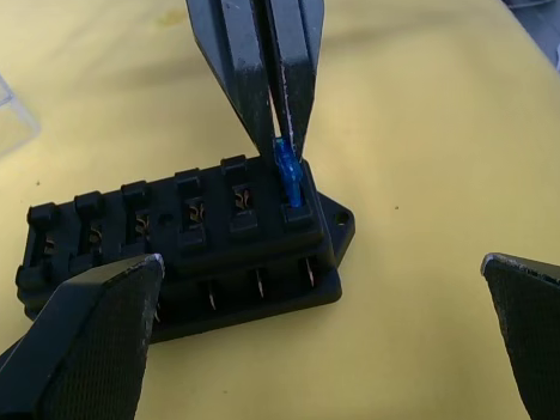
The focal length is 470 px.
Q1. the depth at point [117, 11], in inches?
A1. approximately 10.3 inches

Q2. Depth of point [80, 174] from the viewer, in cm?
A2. approximately 19.2 centimetres

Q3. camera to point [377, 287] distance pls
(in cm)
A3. approximately 14.6 centimetres

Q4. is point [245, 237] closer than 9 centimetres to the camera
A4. no

